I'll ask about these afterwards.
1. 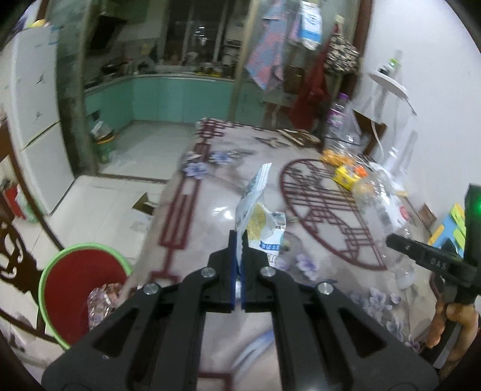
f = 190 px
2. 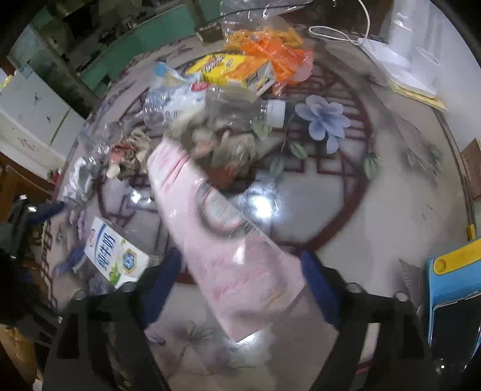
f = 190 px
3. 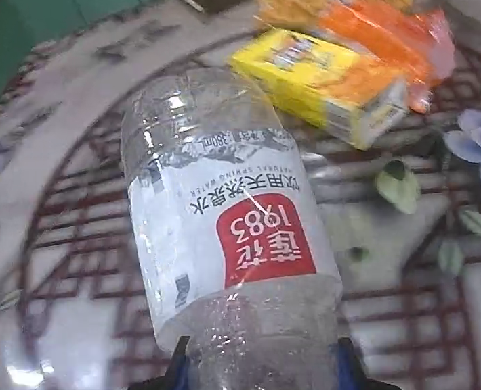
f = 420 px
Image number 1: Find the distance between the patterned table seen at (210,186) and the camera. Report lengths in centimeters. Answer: approximately 38.0cm
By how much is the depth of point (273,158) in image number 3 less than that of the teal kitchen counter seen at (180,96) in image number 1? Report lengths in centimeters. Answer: 212.5cm
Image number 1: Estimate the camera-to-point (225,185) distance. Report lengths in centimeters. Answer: approximately 39.3cm
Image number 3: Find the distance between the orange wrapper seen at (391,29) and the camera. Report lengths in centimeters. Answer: approximately 28.1cm
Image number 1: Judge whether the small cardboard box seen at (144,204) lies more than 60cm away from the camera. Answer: yes
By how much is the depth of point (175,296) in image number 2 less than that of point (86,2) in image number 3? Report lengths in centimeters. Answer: 220.7cm
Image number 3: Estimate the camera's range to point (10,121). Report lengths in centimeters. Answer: approximately 49.9cm
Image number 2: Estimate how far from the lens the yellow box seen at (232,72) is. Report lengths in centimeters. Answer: approximately 18.6cm
